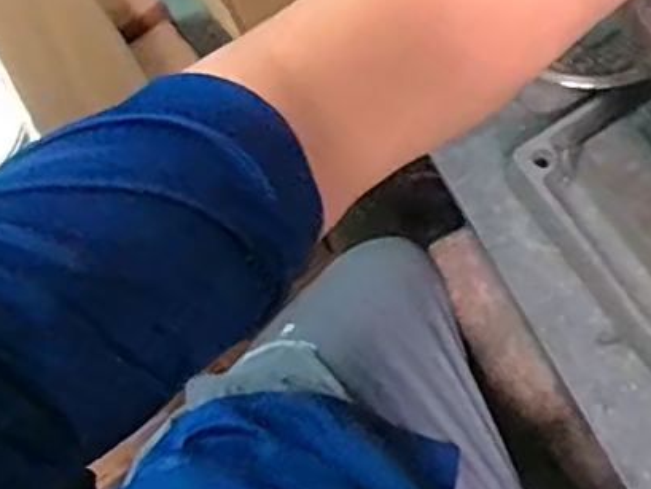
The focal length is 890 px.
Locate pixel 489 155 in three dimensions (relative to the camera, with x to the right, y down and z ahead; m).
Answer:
(0.137, -0.074, 0.733)

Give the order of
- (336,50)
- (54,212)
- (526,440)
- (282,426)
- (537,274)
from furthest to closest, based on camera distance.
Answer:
(526,440)
(537,274)
(282,426)
(336,50)
(54,212)

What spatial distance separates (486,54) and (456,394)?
0.437m

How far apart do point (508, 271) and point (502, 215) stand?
0.152 ft

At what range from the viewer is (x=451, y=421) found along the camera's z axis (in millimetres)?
730

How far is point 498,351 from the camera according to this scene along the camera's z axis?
1015 millimetres

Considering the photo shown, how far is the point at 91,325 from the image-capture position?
276mm

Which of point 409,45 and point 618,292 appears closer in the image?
point 409,45

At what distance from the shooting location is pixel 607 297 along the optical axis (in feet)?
2.223

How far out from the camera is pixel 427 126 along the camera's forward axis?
1.208ft

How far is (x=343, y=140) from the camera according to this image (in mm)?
351

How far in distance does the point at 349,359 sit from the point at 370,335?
0.086 ft

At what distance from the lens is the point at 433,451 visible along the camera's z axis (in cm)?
67.6

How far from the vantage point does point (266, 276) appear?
30.9 cm

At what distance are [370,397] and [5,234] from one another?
1.611 ft

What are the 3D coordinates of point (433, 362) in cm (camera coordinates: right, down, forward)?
(9.1, 9.7, 74.7)

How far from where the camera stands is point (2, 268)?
266 millimetres

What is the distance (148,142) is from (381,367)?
46.1 cm

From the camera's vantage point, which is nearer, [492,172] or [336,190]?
[336,190]

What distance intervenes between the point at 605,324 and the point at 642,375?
0.046 metres

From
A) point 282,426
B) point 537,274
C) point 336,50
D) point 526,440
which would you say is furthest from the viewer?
point 526,440

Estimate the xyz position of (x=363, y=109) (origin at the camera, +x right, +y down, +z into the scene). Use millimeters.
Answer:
(15, -53, 347)
